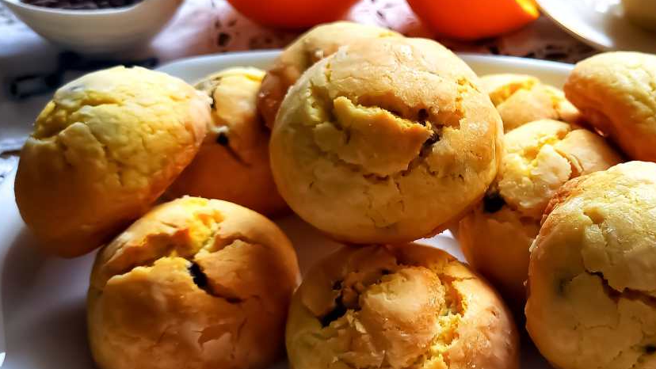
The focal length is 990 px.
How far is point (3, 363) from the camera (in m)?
0.275
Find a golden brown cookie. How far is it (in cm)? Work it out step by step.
Position in the image: (385, 142)
Edge pixels: (273, 170), (496, 113)
Size in the image = √((496 - 273)² + (170 - 113)²) = 230 px
True size ≈ 6.4 cm
Distance = focal length × true size / size in the image = 990 × 6.4 / 230 = 27.5 cm
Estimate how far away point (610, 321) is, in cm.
26.3
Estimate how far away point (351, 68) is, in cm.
28.2
